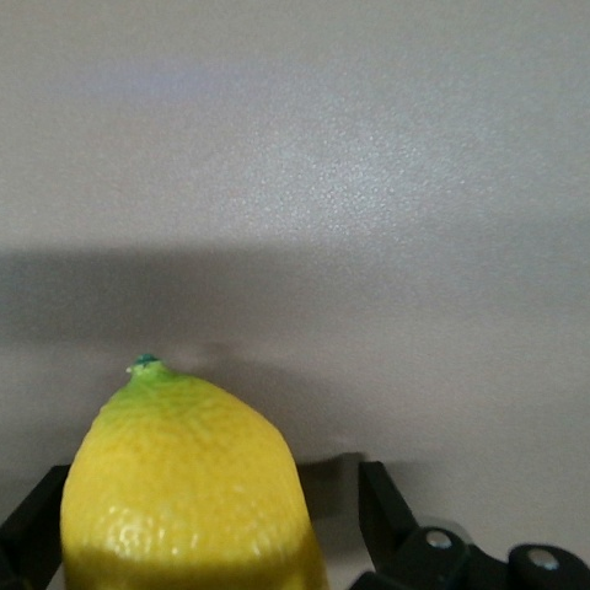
How far are the pincers' tips from the lemon @ (189,493)? Round it.
=> 7 centimeters
